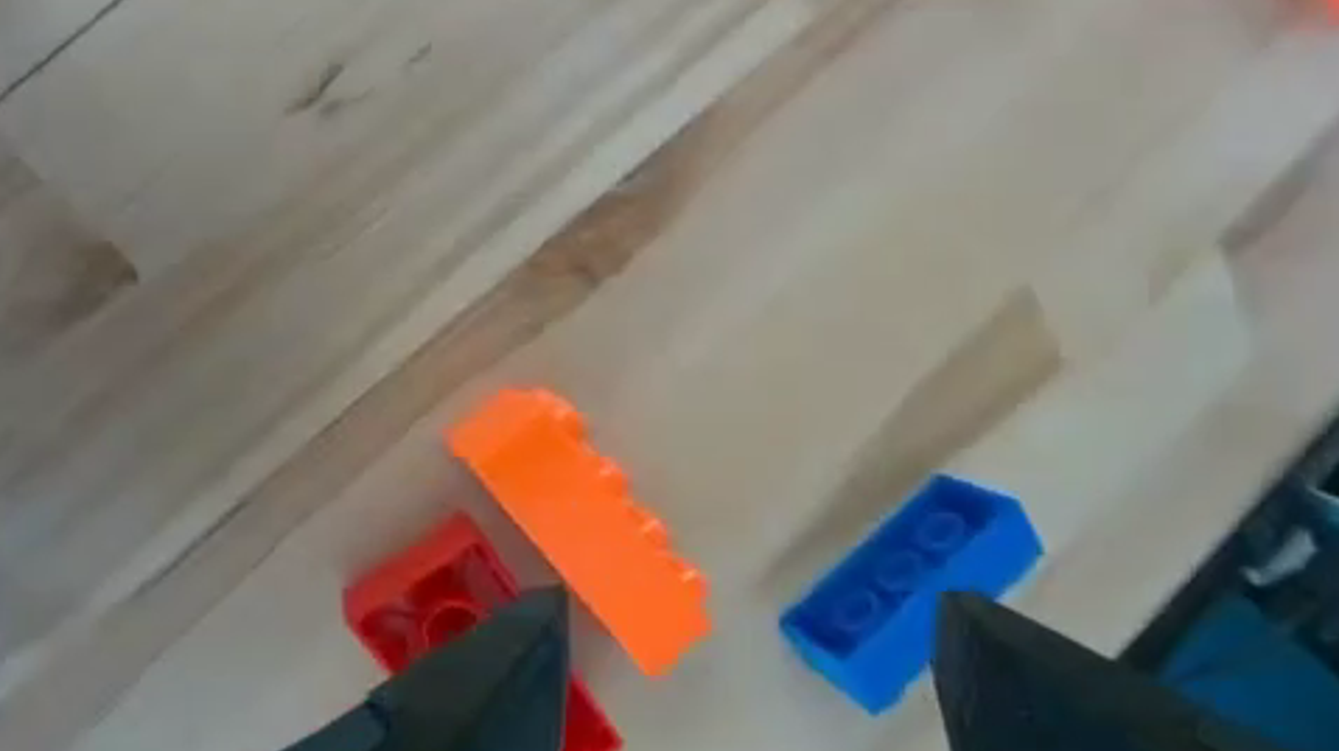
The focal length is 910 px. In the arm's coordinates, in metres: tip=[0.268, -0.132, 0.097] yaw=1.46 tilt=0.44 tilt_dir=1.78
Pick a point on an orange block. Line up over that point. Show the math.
Orange block: at (586, 528)
Where the gripper would land: (565, 489)
Error right in the image ≈ 0.004 m
Error up in the image ≈ -0.009 m
Image right, in the arm's axes = (cos(yaw), sin(yaw)) = (cos(1.46), sin(1.46)) = (0.111, 0.994)
Image up, in the arm's axes = (-sin(yaw), cos(yaw)) = (-0.994, 0.111)
Move = error right · image right + error up · image up = 0.004 · (0.111, 0.994) + (-0.009) · (-0.994, 0.111) = (0.009, 0.003) m
Target = tip + move = (0.268, -0.132) + (0.009, 0.003) = (0.277, -0.129) m
Distance to move = √(0.009² + 0.003²) = 0.009 m
Already lined up (within 0.02 m)? 0.009 < 0.02, so yes
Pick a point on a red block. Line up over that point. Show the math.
Red block: at (449, 606)
Where the gripper would land: (565, 489)
Error right in the image ≈ -0.023 m
Error up in the image ≈ -0.026 m
Image right, in the arm's axes = (cos(yaw), sin(yaw)) = (cos(1.46), sin(1.46)) = (0.111, 0.994)
Image up, in the arm's axes = (-sin(yaw), cos(yaw)) = (-0.994, 0.111)
Move = error right · image right + error up · image up = -0.023 · (0.111, 0.994) + (-0.026) · (-0.994, 0.111) = (0.023, -0.026) m
Target = tip + move = (0.268, -0.132) + (0.023, -0.026) = (0.291, -0.158) m
Distance to move = √(0.023² + (-0.026)²) = 0.035 m
Already lined up (within 0.02 m)? 0.035 ≥ 0.02, so no
